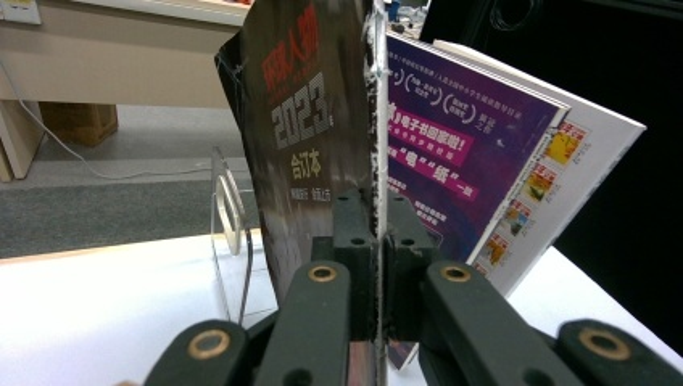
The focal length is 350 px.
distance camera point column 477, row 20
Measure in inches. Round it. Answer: 50 in.
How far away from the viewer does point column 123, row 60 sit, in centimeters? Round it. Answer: 125 cm.
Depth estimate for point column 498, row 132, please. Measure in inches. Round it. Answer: 9 in.
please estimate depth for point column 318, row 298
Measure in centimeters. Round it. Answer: 6 cm.
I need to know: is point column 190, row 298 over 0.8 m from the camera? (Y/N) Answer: N.
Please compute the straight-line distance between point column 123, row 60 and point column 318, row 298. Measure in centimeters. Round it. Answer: 150 cm.
